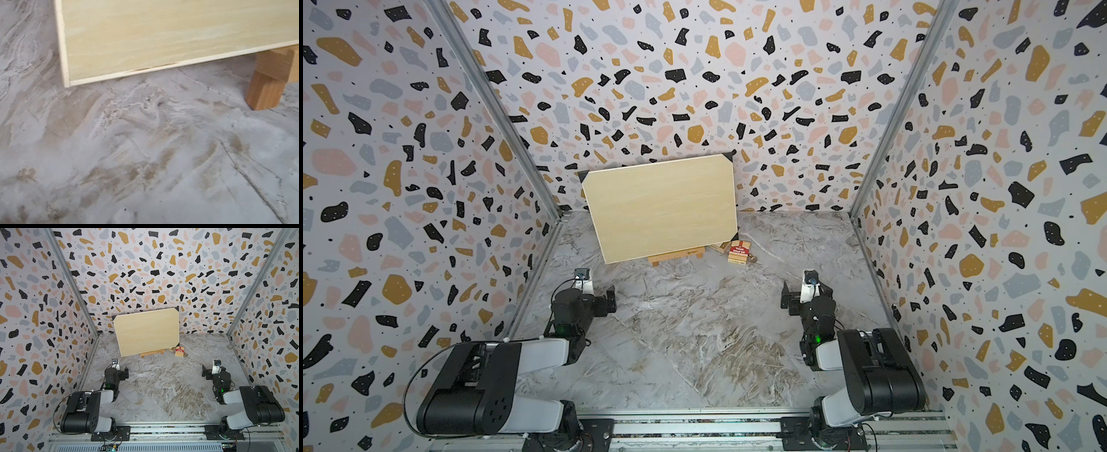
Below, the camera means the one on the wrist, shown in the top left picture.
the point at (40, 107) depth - 8.5 inches
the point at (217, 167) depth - 8.4 inches
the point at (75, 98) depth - 8.9 inches
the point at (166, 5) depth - 6.7 inches
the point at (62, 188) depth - 7.1 inches
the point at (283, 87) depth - 9.7 inches
